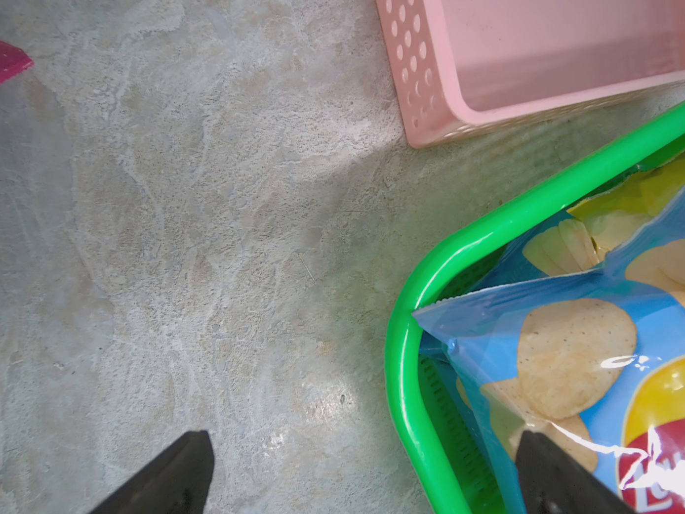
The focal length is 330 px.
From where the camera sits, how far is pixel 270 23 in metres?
0.23

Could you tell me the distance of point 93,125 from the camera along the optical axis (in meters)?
0.21

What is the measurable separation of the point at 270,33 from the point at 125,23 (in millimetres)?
85

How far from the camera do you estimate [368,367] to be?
0.25 m

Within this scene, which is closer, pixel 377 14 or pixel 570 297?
pixel 570 297

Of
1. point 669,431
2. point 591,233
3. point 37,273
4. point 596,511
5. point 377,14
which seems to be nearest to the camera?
point 596,511

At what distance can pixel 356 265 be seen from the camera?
243 millimetres

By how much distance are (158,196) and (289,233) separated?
0.270 ft

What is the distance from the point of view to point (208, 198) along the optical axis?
0.22 m

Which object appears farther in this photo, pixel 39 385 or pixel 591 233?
pixel 39 385

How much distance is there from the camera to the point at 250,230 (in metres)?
0.23

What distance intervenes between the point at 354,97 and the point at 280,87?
5.2 cm

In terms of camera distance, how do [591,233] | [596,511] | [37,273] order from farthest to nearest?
[37,273]
[591,233]
[596,511]

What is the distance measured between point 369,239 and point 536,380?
14.2cm

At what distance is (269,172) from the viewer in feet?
0.75

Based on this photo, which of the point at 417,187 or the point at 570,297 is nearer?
the point at 570,297

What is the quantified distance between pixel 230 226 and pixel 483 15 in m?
0.25

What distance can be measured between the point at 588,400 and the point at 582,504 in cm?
8.0

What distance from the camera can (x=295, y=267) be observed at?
9.24 inches

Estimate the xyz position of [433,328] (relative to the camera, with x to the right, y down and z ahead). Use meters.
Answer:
(0.038, 0.028, 0.136)

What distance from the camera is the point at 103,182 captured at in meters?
0.21

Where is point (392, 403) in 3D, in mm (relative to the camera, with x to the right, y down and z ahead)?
(24, 65, 157)

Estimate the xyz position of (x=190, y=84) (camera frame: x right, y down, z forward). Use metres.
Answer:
(-0.096, -0.104, 0.219)
